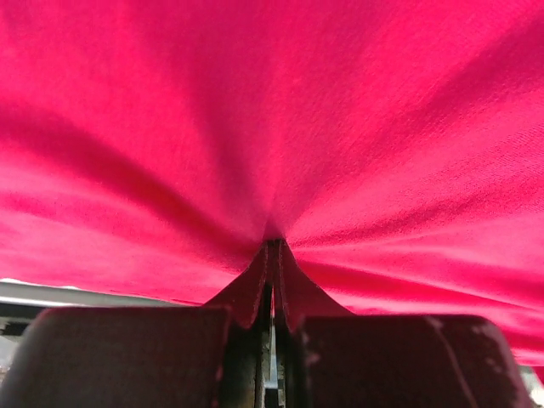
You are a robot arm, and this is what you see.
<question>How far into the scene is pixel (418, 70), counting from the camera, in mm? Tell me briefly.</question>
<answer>The camera is separated from pixel (418, 70) by 76 millimetres.</answer>
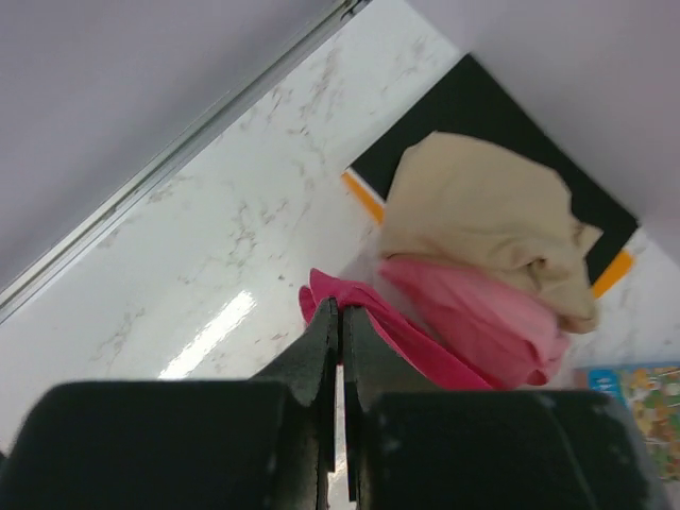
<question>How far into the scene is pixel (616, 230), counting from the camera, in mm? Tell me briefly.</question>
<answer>The camera is separated from pixel (616, 230) by 528 millimetres.</answer>
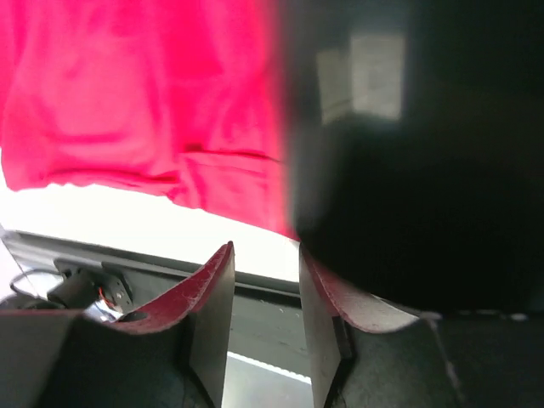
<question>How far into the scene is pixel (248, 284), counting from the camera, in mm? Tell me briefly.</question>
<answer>The camera is separated from pixel (248, 284) by 384 millimetres.</answer>
